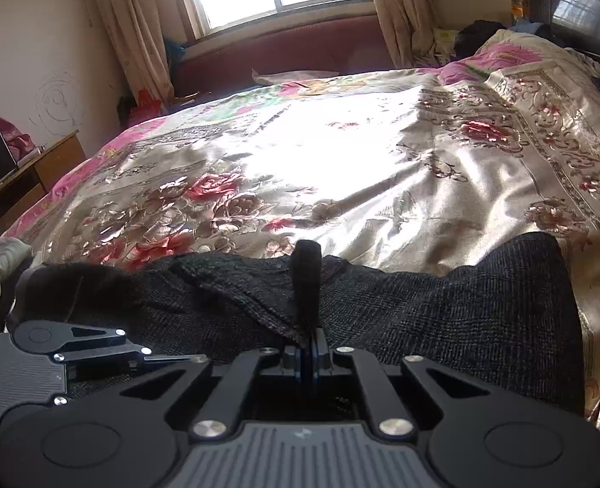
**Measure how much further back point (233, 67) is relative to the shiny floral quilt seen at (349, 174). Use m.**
roughly 1.569 meters

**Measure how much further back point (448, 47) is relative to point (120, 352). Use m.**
roughly 1.320 meters

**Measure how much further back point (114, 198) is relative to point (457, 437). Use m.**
roughly 0.537 meters

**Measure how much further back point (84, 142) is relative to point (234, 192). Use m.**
roughly 1.468 meters

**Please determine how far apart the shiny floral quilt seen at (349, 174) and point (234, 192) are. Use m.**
roughly 0.171 meters

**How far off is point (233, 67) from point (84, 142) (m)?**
roughly 1.261 meters

